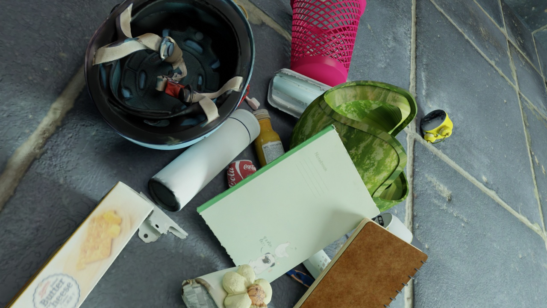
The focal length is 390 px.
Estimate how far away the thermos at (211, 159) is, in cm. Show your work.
Opposite edges: (155, 202), (257, 120)
Real size parallel to the image plane ~ 22.3 cm
Size in pixels = sqrt((257 - 155)**2 + (202 - 120)**2) = 131 px
Distance from the camera = focal length * real size / size in pixels = 390 * 22.3 / 131 = 66.4 cm
